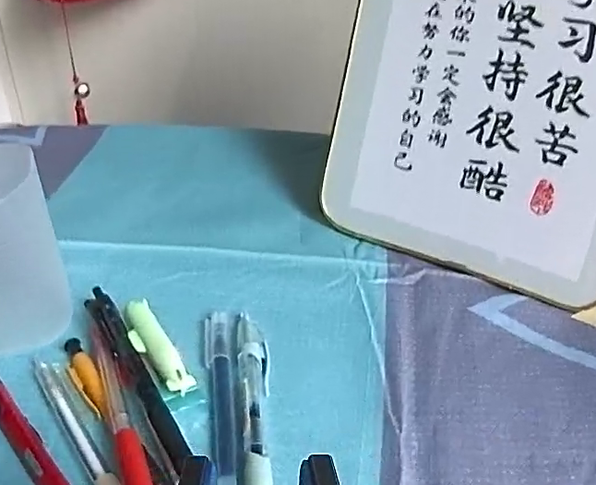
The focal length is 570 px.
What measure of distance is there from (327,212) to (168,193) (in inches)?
4.80

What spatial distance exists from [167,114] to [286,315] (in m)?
0.505

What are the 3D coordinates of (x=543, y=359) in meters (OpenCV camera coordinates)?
(0.135, 0.060, 0.285)

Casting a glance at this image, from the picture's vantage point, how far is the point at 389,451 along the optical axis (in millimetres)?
241

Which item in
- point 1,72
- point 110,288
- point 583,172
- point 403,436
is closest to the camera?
point 403,436

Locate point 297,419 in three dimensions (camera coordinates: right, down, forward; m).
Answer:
(0.000, 0.082, 0.255)

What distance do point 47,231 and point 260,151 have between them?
0.736 feet

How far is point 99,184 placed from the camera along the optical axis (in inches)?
16.87

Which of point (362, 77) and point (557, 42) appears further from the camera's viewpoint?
point (362, 77)

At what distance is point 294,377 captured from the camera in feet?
0.905

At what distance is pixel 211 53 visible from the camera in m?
0.676

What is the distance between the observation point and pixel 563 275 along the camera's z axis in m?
0.312

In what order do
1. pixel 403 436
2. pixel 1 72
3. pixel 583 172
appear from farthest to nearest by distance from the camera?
pixel 1 72
pixel 583 172
pixel 403 436

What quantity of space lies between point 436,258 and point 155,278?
0.564 feet

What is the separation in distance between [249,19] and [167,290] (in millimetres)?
433

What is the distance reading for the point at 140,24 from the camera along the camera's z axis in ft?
2.182

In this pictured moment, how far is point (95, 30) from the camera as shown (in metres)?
0.676

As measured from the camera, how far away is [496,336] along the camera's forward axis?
298 mm

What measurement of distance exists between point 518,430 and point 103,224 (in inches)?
11.61

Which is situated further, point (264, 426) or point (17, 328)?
point (17, 328)

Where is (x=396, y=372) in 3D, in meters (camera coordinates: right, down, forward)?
(0.050, 0.064, 0.278)

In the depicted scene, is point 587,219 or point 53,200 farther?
point 53,200

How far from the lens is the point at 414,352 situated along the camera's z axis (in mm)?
289
